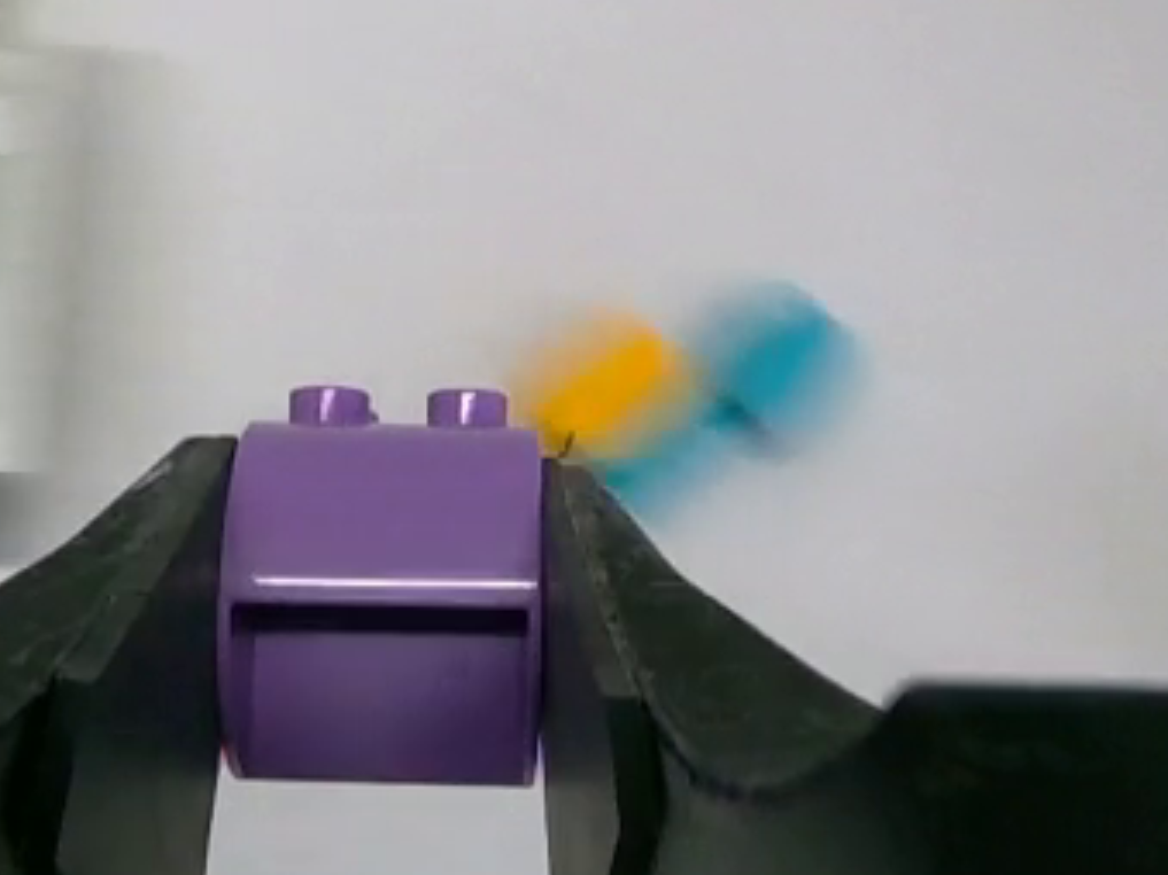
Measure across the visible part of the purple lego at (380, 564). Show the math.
Actual size ≈ 3.5 cm
Endpoints: (380, 425), (380, 780)
Size in pixels = 780 - 425 = 355 px
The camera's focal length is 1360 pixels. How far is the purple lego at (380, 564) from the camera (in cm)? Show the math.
Depth = focal length × actual size / size in pixels = 1360 × 3.5 / 355 = 13.4 cm
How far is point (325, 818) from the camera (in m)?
0.456
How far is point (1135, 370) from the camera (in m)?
0.639
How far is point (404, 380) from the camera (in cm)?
51.9
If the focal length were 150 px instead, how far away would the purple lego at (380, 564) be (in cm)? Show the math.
Depth = focal length × actual size / size in pixels = 150 × 3.5 / 355 = 1.5 cm
